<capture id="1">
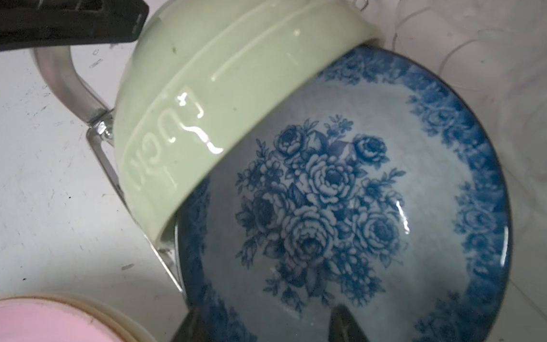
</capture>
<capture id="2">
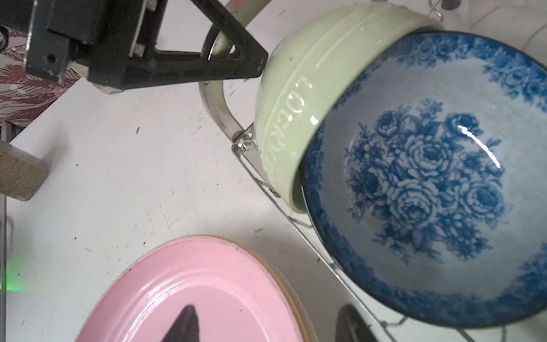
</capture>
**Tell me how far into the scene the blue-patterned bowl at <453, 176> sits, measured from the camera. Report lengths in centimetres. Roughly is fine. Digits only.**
16

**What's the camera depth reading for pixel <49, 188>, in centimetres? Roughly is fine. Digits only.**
44

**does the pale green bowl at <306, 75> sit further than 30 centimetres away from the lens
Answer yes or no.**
No.

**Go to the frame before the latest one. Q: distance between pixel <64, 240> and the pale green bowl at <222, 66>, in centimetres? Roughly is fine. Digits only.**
20

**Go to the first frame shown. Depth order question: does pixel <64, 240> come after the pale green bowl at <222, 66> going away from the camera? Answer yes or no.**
Yes.

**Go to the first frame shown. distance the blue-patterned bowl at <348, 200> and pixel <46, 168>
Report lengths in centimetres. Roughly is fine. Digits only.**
23

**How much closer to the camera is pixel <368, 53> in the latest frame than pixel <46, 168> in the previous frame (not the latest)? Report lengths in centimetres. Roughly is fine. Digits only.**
12

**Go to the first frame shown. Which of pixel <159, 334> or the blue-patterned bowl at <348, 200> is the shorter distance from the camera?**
blue-patterned bowl at <348, 200>

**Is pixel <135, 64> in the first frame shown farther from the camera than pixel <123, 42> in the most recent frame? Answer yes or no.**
No.

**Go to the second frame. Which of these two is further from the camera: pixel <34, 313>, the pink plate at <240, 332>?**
pixel <34, 313>

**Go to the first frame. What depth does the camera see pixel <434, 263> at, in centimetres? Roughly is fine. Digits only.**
13

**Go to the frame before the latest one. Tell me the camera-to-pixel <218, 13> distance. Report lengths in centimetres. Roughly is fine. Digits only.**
9

